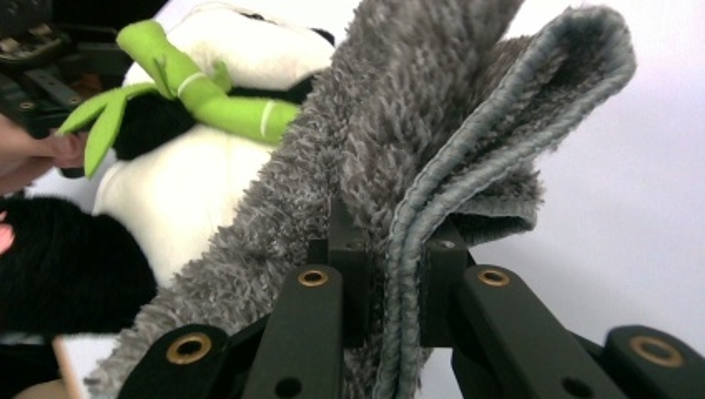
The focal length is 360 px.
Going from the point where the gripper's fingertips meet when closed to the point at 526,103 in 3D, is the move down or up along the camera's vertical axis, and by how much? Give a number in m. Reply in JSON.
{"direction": "up", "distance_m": 0.028}

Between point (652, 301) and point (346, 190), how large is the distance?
0.151 m

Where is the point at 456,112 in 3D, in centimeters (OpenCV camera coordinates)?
(2.5, -2.1, 8.8)

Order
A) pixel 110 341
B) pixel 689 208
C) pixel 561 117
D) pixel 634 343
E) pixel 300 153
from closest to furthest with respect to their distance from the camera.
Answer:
1. pixel 634 343
2. pixel 561 117
3. pixel 300 153
4. pixel 689 208
5. pixel 110 341

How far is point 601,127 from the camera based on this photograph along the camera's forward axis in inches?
7.56

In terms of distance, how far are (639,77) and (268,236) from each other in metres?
0.212

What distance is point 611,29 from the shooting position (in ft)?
0.235

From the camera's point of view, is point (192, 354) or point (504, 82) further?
point (504, 82)

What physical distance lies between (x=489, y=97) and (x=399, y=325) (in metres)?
0.056

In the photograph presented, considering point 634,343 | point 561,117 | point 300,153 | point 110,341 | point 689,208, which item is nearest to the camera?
point 634,343

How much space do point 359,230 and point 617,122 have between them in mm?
178

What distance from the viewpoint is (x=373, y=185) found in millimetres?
92

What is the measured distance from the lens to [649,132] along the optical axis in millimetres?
181

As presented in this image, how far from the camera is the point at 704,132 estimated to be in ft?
0.564

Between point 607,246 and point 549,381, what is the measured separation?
154 mm

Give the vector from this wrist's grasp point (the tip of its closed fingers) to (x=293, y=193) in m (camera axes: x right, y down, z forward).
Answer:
(-0.029, -0.008, 0.010)

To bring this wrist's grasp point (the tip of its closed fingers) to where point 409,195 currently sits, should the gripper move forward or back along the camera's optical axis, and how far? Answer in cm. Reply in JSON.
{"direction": "back", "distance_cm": 2.7}

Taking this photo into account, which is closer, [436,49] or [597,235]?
[436,49]

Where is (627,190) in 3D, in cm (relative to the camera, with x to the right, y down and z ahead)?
(13.5, -0.4, 17.5)

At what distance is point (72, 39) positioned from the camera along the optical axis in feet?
0.842

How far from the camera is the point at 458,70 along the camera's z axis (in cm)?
8.5

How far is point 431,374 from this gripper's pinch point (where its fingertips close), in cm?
10.7

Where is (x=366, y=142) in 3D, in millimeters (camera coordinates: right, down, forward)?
(4, -15, 93)

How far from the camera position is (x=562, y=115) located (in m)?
0.078

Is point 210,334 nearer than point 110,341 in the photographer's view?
Yes

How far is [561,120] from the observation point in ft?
0.257
